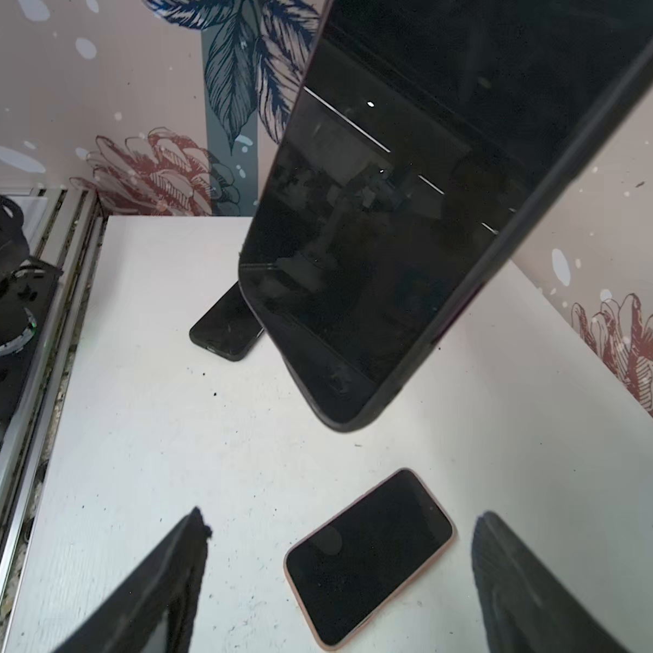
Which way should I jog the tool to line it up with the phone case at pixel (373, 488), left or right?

Right

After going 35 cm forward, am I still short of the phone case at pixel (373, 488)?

No

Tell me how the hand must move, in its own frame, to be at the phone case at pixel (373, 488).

Right by 3.4 cm, then down by 20.8 cm, then forward by 18.7 cm

